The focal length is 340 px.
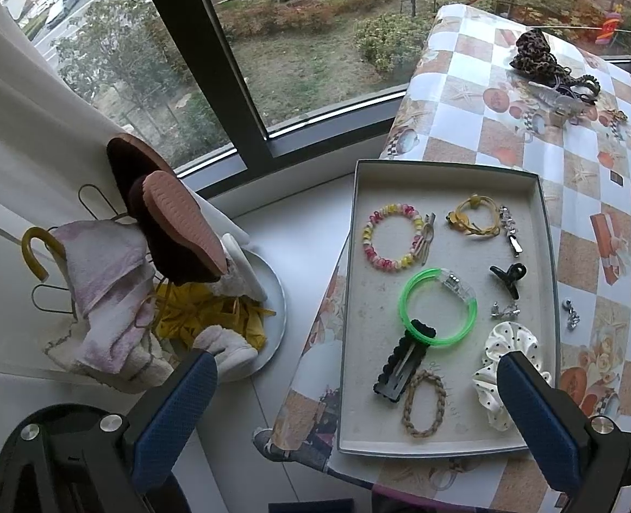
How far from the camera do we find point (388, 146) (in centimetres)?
41.0

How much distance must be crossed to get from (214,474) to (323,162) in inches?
39.08

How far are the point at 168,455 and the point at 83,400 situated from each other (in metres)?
0.607

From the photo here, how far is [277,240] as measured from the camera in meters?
1.016

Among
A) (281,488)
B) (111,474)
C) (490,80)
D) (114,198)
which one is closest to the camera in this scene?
(111,474)

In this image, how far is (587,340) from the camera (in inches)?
10.81

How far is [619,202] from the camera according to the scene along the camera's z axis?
312mm

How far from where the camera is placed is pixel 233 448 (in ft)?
2.761

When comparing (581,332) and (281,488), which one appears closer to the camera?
(581,332)

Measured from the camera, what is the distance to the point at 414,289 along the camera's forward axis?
0.325 meters

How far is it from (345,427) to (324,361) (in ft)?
0.234

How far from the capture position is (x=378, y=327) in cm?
32.0

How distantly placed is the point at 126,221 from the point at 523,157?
64.9 cm

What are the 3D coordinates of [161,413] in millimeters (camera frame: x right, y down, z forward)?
(-42, 41, 75)

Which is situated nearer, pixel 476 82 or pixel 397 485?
pixel 397 485

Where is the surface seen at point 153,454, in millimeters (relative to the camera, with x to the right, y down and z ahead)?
(-42, 49, 67)

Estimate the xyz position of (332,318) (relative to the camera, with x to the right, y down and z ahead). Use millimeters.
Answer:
(17, 63, 338)

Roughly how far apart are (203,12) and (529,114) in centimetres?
55.2

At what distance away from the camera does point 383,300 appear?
32.7cm

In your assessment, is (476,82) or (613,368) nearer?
(613,368)

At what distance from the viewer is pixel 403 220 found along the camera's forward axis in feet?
1.148

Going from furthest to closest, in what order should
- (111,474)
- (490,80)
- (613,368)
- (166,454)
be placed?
1. (490,80)
2. (613,368)
3. (166,454)
4. (111,474)

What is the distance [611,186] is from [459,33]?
359 millimetres
